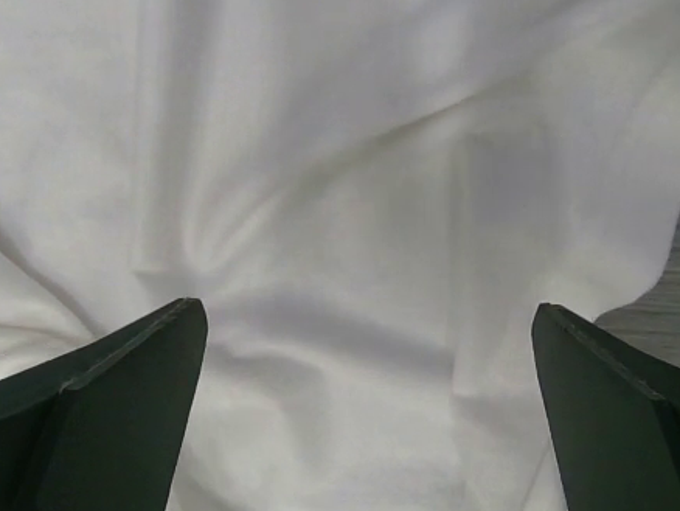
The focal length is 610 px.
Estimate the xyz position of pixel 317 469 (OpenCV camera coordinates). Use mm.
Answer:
(-9, 87, 249)

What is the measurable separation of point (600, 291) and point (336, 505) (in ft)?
0.454

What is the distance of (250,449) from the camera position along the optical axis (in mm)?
254

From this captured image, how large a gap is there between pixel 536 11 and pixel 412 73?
0.041 meters

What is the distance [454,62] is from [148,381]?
0.423 feet

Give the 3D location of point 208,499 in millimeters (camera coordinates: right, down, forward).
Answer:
(-56, 105, 267)

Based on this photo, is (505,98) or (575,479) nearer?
(575,479)

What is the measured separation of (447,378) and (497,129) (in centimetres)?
9.1

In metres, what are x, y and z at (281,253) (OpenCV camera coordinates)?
(-0.021, -0.001, 0.223)

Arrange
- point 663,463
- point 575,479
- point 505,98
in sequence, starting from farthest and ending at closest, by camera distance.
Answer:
1. point 505,98
2. point 575,479
3. point 663,463

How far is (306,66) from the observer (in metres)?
0.197

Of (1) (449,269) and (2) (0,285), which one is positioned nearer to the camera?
(1) (449,269)

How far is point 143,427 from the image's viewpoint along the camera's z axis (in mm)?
116

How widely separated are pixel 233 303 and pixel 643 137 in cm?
15.4

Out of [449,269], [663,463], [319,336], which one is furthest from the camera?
[319,336]

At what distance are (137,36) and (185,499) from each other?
0.187 m

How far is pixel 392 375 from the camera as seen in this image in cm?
22.6

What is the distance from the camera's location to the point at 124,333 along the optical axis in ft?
0.403

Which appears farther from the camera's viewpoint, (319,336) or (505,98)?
(319,336)

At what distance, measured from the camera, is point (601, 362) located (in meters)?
0.105

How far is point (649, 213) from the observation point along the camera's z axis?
0.597 feet

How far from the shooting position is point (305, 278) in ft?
0.734

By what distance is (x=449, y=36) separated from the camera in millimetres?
183
